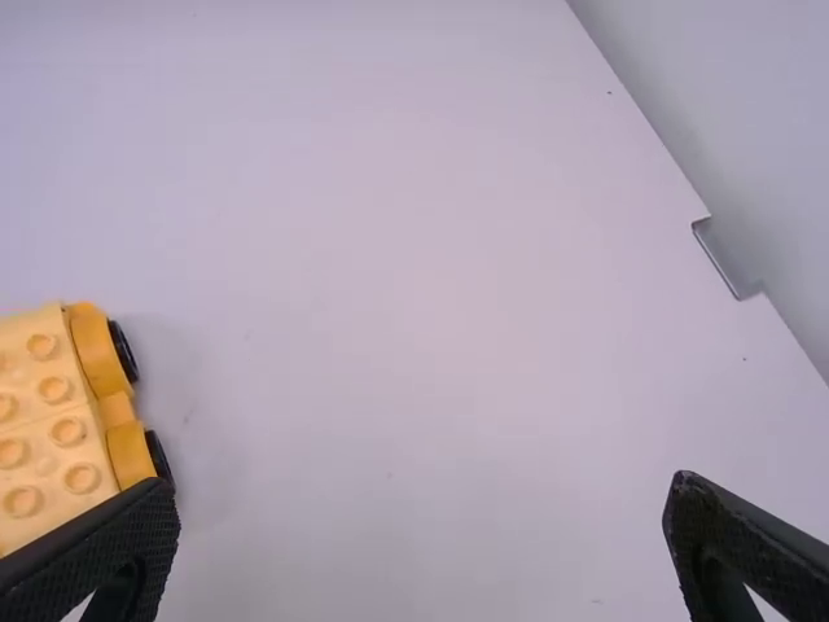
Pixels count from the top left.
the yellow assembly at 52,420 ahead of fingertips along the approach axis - 0.063 meters
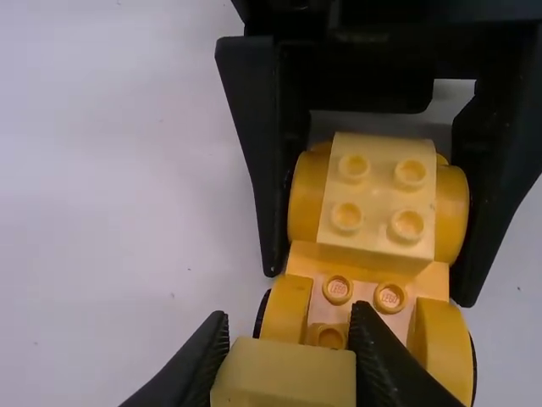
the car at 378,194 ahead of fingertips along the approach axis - 0.019 meters
